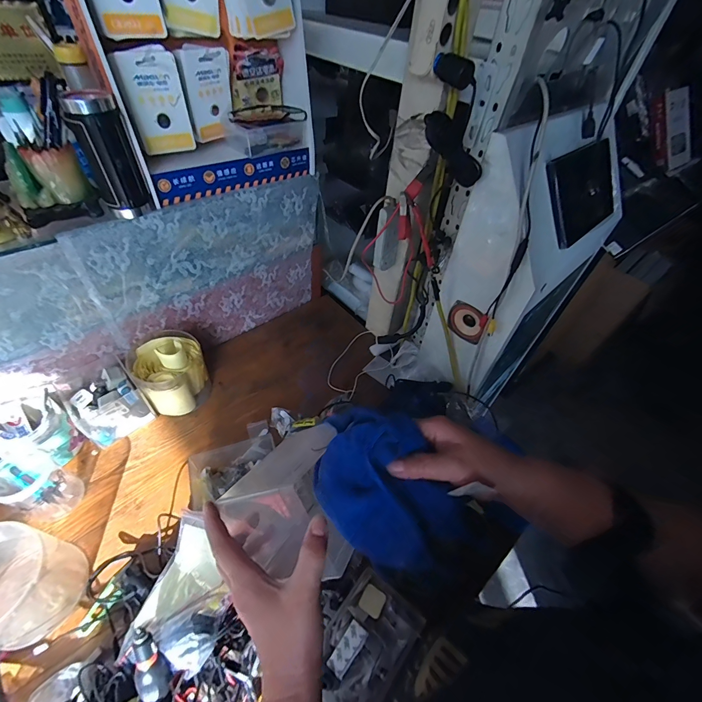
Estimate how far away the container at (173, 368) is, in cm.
68.1
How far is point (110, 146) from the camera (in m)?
0.47
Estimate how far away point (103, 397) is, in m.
0.58
